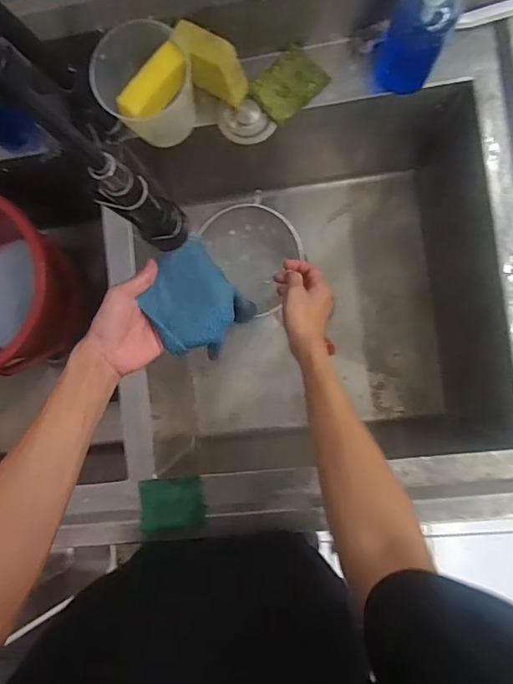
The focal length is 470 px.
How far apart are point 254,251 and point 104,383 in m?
0.535

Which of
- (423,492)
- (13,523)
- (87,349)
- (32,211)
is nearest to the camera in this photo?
(13,523)

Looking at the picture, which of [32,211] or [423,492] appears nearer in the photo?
[423,492]

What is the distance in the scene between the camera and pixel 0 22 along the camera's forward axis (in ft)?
1.438

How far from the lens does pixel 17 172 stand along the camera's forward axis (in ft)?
2.399

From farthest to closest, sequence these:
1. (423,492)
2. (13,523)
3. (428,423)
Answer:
(428,423) > (423,492) > (13,523)

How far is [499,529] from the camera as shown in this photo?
1.480 metres

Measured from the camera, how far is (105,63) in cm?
57.3

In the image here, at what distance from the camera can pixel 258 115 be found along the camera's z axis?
644 mm

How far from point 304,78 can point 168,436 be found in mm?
556

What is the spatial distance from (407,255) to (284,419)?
40.1cm

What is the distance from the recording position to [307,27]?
64.5cm

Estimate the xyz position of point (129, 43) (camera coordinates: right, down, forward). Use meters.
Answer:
(-0.159, -0.375, 0.573)

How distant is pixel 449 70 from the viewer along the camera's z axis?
2.130 feet

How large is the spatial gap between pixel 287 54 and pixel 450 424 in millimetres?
650

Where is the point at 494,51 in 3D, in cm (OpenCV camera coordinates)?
(31.7, -39.0, 63.7)

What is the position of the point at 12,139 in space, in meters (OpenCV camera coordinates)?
(-0.354, -0.295, 0.658)

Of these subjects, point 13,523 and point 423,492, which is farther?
point 423,492

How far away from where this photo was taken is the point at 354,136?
88.4cm

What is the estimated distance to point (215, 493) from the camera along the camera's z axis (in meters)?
0.654

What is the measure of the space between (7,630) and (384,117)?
0.909m

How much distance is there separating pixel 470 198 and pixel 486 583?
1.346 metres

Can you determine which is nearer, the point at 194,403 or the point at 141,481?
the point at 141,481
